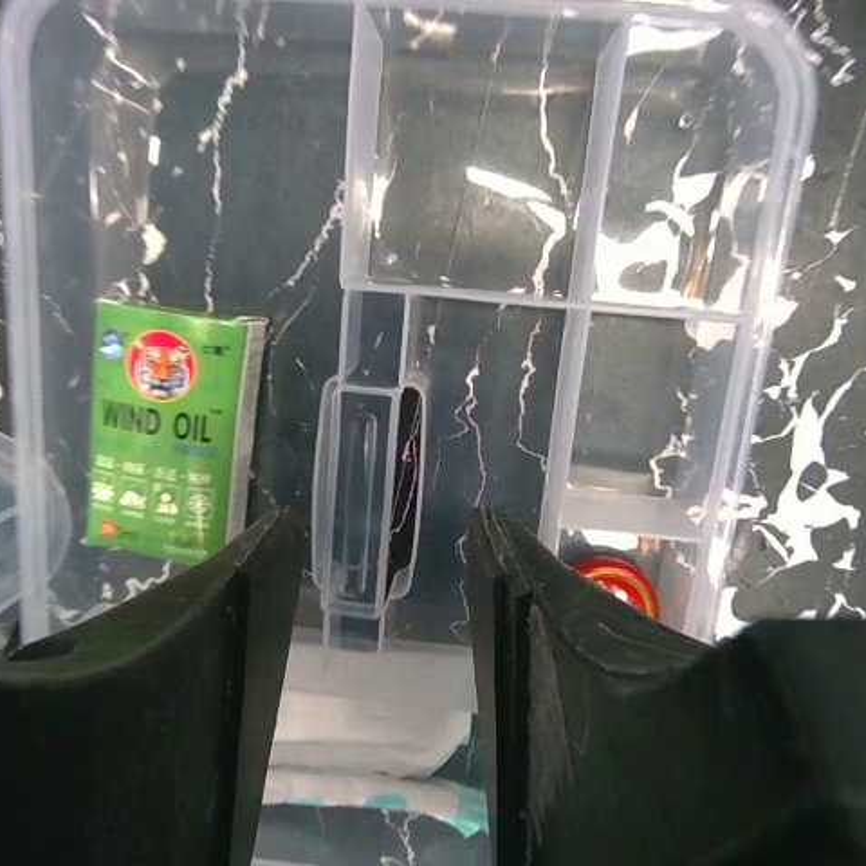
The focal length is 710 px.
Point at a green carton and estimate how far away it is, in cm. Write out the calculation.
Location: (168, 423)
Edges: (154, 556), (180, 312)
Size in the image = √((180 − 154)² + (556 − 312)²) = 245 px
Physical size ≈ 5.5 cm
Depth = focal length × physical size / size in the image = 710 × 5.5 / 245 = 15.9 cm
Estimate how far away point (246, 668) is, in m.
0.102
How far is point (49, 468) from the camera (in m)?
0.181
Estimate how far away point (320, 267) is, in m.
0.166
